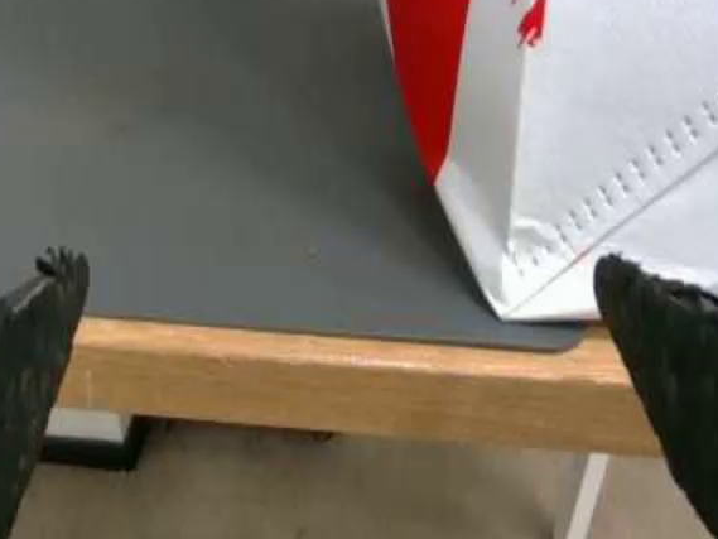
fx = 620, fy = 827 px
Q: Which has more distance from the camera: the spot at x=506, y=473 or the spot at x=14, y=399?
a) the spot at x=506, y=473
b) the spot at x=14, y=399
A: a
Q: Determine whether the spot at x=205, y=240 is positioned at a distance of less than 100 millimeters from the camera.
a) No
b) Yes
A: a
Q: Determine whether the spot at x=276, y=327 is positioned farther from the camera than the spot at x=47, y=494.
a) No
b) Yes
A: a
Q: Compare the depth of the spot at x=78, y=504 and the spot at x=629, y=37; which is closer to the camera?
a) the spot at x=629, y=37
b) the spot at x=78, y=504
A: a
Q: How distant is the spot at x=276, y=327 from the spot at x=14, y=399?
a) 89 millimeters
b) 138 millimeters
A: b
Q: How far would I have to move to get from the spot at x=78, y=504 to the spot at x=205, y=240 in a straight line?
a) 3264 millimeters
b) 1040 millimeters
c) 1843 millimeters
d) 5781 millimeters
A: b
